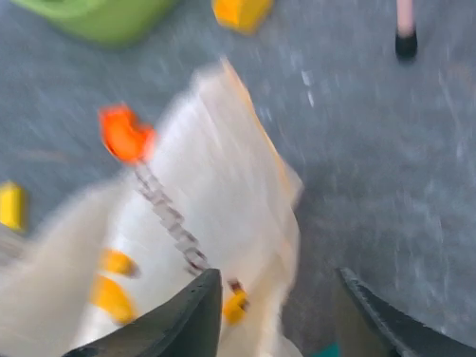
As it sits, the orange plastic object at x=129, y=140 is 1.8cm tall.
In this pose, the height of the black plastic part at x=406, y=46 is 2.2cm.
